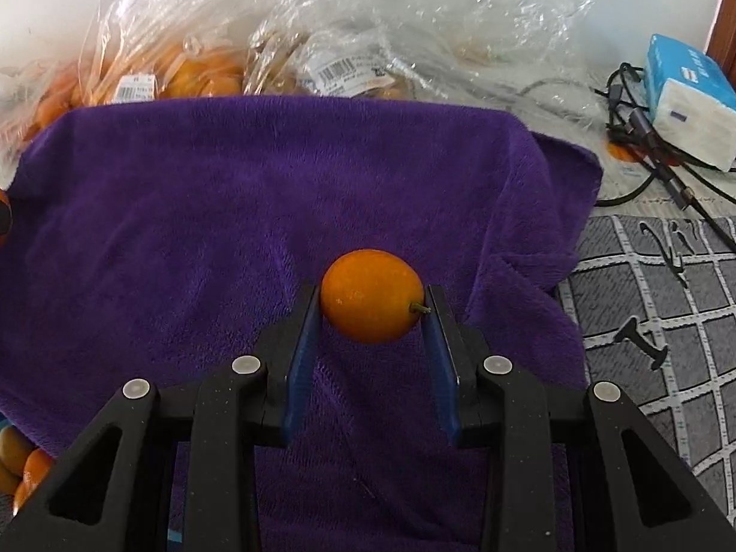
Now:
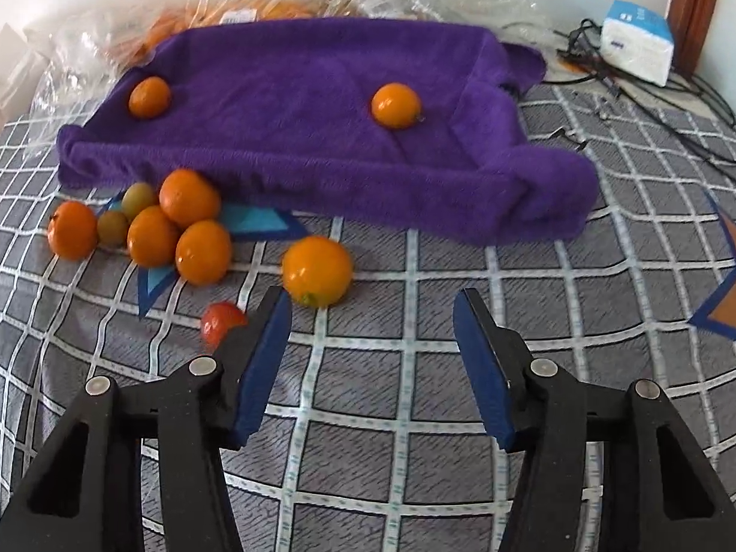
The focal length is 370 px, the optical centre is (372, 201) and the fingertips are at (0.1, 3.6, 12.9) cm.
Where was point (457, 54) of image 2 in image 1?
[464, 167]
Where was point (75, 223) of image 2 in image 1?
out of view
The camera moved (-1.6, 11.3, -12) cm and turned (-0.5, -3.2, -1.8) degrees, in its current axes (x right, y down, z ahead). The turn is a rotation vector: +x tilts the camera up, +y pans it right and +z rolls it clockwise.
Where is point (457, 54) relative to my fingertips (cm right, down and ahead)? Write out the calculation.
Same point in image 1: (464, 167)
Lens distortion: too large to triangulate
Depth ≈ 30.6 cm
Right of the camera ≈ 7.6 cm
Down from the camera ≈ -13.1 cm
Offset = (right, down, depth) − fingertips = (7.6, -13.1, 30.6) − (0.1, 3.6, 12.9) = (7.5, -16.7, 17.7) cm
Would the fingertips close on that exact spot? no
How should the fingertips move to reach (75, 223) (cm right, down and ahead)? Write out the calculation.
Same point in image 1: out of view, so can't triangulate
Depth ≈ 18.0 cm
Right of the camera ≈ -19.1 cm
Down from the camera ≈ 1.4 cm
Offset = (right, down, depth) − fingertips = (-19.1, 1.4, 18.0) − (0.1, 3.6, 12.9) = (-19.2, -2.2, 5.1) cm
Would the fingertips close on that exact spot? no
